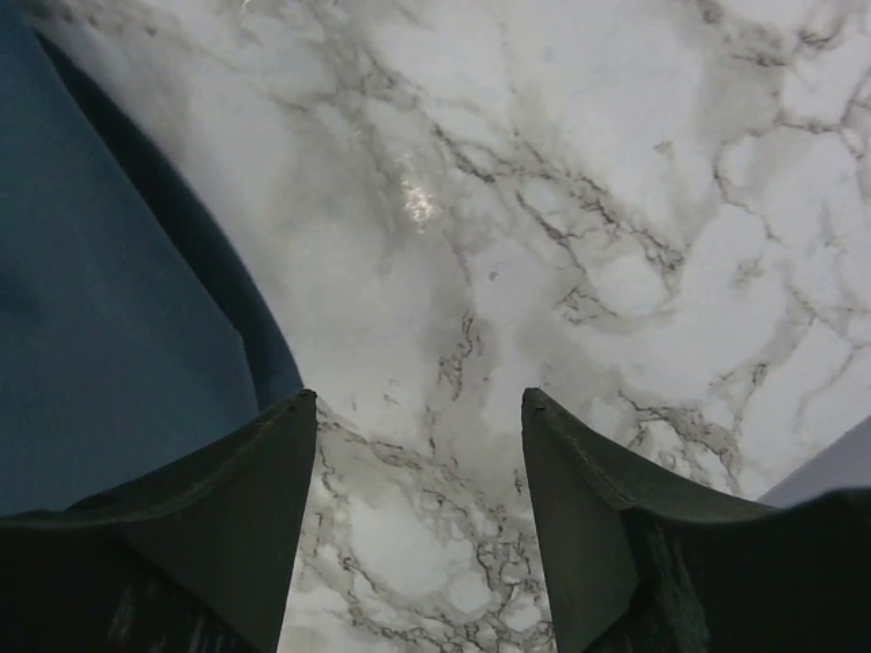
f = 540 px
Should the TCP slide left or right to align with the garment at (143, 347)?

Left

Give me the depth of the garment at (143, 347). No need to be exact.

7 inches

